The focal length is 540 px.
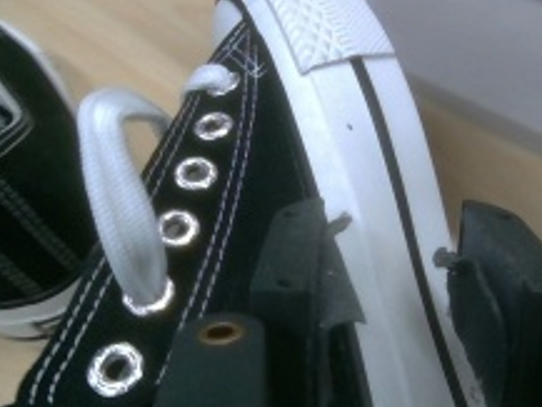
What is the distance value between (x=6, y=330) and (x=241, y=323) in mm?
162

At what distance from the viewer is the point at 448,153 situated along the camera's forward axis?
0.231m

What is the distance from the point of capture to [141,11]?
37.1 cm

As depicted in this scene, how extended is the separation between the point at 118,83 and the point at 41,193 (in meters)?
0.157

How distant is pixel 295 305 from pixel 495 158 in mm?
179

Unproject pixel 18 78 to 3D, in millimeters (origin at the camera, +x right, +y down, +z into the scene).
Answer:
(-103, -51, 238)

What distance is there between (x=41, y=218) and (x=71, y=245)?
0.59 inches

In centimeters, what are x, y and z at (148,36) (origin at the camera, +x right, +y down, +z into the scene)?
(-7.4, -10.4, 34.9)

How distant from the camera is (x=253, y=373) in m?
0.062

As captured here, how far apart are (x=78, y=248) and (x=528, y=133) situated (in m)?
0.182

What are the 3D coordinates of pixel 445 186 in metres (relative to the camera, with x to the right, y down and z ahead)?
(0.074, -0.007, 0.221)

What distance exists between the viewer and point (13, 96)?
0.217 m

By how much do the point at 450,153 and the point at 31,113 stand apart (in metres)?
0.168

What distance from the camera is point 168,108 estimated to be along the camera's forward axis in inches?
11.72

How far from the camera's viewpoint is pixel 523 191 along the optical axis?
0.685 feet

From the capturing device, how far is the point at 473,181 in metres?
0.218

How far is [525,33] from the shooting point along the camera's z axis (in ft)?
0.840

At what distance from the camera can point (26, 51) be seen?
0.970 ft
